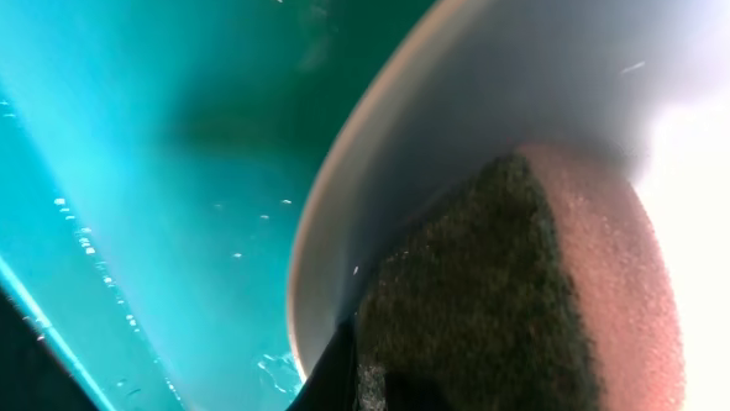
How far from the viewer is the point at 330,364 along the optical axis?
0.237 ft

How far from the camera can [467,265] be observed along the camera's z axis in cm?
7.6

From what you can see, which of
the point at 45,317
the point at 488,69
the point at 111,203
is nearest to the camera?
the point at 488,69

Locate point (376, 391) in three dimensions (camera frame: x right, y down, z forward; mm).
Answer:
(2, 33, 72)

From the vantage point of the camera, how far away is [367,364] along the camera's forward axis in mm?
74

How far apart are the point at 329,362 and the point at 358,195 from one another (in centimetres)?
3.2

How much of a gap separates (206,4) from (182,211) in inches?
1.80

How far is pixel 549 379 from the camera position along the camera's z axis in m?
0.067

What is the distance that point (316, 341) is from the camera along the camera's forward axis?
10.4 centimetres

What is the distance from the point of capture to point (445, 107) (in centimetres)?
7.2

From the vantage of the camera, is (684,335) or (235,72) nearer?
(235,72)

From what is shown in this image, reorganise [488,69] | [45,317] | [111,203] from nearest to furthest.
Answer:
[488,69]
[111,203]
[45,317]

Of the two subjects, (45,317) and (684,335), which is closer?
(684,335)

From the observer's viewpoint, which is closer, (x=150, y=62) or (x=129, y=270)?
(x=150, y=62)

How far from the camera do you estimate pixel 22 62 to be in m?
0.078

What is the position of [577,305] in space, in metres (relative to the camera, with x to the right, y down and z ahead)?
(0.038, 0.018, 0.070)

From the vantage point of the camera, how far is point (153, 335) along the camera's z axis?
0.387ft

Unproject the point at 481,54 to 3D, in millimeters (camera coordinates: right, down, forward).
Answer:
(19, -25, 66)

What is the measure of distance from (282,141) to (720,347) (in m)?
0.115

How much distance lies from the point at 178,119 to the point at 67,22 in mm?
25

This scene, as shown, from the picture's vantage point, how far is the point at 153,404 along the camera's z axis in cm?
14.2

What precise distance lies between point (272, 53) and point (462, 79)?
3.3 centimetres
